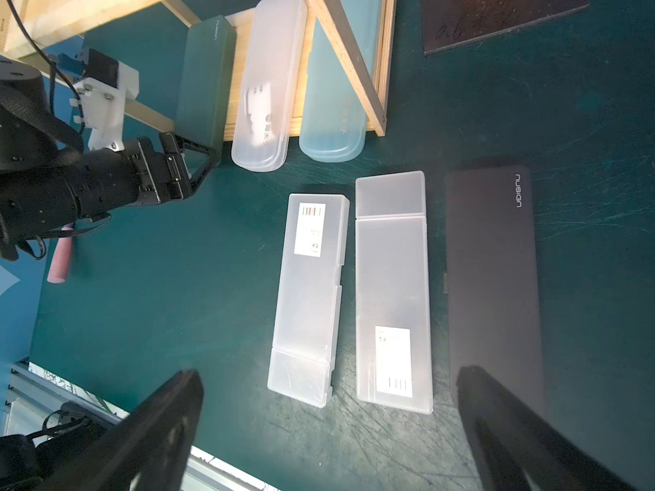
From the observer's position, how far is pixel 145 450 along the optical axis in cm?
7.0

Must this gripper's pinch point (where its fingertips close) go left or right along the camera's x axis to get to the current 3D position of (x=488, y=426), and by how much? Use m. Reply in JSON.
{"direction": "right", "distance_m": 0.049}

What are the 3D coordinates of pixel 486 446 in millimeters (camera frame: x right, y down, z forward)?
(48, 56, 86)

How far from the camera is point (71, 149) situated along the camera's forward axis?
0.230m

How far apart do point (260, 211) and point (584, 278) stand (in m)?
0.342

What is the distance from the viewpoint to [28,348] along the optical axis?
589 mm

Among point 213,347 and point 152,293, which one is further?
point 152,293

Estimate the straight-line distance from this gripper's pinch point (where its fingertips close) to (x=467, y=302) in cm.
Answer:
20.1

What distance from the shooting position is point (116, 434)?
0.065m

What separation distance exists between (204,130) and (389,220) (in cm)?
27.2

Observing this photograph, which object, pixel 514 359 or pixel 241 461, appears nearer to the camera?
pixel 514 359

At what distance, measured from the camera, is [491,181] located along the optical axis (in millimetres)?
247

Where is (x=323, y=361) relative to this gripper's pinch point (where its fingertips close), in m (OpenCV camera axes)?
(-0.003, 0.067, 0.201)

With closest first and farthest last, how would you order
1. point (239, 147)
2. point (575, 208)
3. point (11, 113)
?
point (11, 113) < point (575, 208) < point (239, 147)

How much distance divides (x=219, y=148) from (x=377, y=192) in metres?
0.225

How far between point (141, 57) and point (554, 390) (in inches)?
30.20

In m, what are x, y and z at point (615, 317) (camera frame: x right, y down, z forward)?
(0.231, 0.054, 0.228)

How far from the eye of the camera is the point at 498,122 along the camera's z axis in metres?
0.272

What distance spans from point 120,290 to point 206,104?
0.330 metres

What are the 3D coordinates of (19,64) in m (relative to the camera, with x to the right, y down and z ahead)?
(-0.229, -0.125, 0.194)

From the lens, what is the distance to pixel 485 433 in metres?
0.087

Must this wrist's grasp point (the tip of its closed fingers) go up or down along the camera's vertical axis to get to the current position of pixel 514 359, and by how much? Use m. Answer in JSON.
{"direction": "down", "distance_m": 0.041}

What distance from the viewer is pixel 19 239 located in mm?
214

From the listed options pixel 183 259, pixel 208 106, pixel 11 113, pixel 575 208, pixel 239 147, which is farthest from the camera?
pixel 183 259

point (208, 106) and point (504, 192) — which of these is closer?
point (504, 192)

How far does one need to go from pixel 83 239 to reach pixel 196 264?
0.309m

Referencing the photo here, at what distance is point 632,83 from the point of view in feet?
0.772
